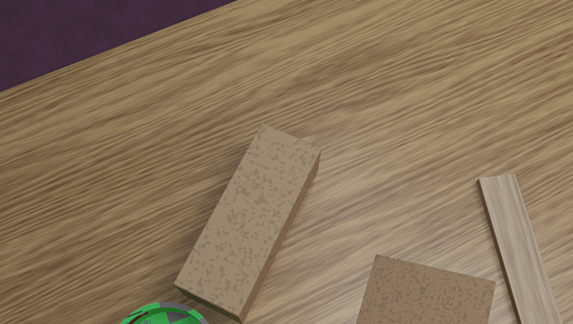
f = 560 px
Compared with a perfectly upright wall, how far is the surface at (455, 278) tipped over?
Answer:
69°
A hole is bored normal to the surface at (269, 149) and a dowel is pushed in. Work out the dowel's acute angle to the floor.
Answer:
90°
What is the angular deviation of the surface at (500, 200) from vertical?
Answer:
90°
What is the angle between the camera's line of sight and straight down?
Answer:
23°
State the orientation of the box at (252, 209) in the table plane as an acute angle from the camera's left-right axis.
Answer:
65°
